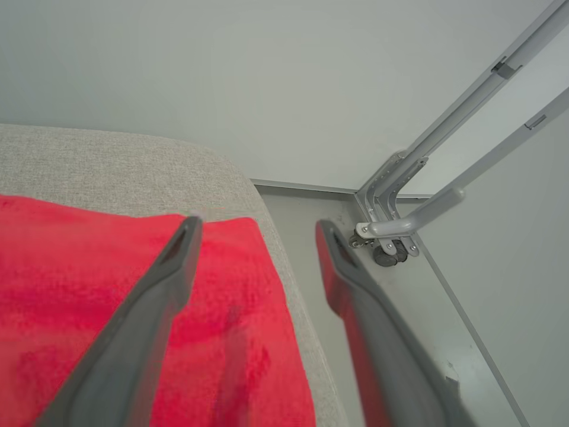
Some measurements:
**Distance of the red garment at [32, 309] relative to the point at [237, 184]? Reply in plain English.**
About 18.9 cm apart.

**Which one is closer up, the point at [54, 134] or the point at [296, 89]? Reply in plain English.**
Closer: the point at [54, 134]

**Tell which is farther away: the point at [237, 184] or the red garment at [32, 309]. Reply in plain English.**
The point at [237, 184] is more distant.

**From this vantage point, how far off is the point at [550, 36]? Reply in plain English.**
It's about 54.2 cm away.

**Estimate depth: the point at [566, 410]. Reply in plain English.**
Close to 54.8 cm.

**Of the two, the point at [517, 192] and the point at [77, 92], which one is farther back? Reply in plain English.**
The point at [517, 192] is the farther one.

**Give an estimate of the distance between the point at [77, 92] and the point at [517, 192]. Reply in plain English.**
Approximately 84.4 cm.

**how far between the point at [296, 89] and the point at [566, 410]
Reply in plain English.**
Around 78.5 cm, point to point.

